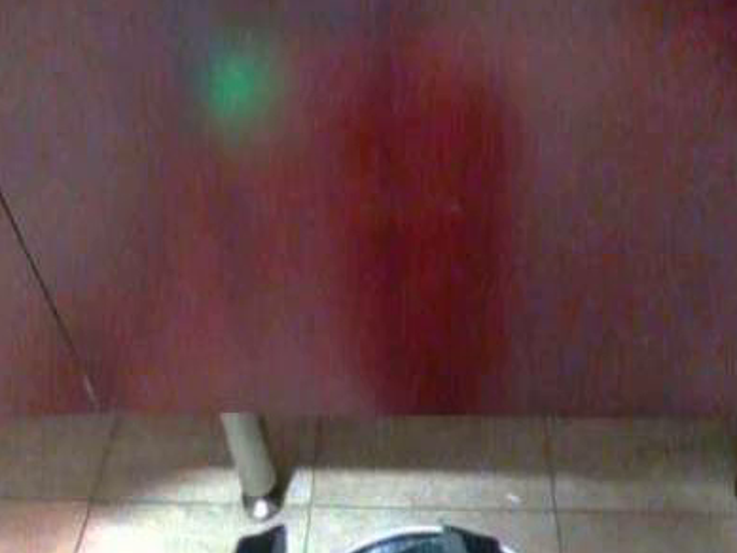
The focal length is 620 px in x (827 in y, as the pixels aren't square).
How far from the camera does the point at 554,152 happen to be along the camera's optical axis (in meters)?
0.44

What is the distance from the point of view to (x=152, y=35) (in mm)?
404

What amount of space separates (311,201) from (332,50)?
0.09m

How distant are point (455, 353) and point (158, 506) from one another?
1.487 feet

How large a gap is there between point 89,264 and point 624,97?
1.365ft

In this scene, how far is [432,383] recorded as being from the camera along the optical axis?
57.1cm

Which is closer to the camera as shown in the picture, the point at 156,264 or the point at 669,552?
the point at 156,264

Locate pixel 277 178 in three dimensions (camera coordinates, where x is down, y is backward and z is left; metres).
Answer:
(-0.053, -0.458, 0.068)

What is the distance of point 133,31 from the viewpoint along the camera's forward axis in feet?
1.32

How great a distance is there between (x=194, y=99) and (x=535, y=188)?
9.57 inches

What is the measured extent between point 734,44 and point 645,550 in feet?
1.51

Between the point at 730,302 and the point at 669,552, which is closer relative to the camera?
the point at 730,302

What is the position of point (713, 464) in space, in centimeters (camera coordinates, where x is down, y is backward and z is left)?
(17.0, -74.7, -41.2)

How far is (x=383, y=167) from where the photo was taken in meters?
0.45

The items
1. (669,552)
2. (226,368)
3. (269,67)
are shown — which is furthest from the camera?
(669,552)

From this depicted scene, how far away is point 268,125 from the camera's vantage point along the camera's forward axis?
0.43 meters

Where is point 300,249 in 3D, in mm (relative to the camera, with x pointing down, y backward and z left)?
(-16, -493, 55)

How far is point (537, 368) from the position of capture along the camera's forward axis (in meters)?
0.55

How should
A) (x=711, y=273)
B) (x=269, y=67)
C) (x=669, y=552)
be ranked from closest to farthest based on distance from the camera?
(x=269, y=67), (x=711, y=273), (x=669, y=552)

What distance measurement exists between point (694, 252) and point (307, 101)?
29.9cm

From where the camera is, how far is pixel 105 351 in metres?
0.57

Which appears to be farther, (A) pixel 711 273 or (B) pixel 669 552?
(B) pixel 669 552

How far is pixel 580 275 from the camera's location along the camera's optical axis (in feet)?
1.63
